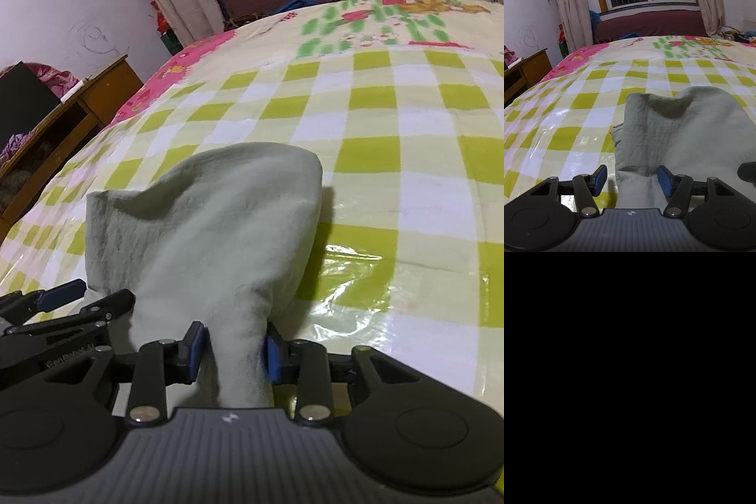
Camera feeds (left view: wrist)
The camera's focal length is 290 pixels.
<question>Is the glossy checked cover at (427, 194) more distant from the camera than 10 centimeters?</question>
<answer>Yes</answer>
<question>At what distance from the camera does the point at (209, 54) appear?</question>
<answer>Roughly 71.5 centimeters</answer>
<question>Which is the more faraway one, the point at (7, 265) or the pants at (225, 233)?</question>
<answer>The point at (7, 265)</answer>
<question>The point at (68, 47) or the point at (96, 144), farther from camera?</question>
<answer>The point at (68, 47)</answer>
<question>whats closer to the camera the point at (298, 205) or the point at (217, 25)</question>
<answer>The point at (298, 205)</answer>
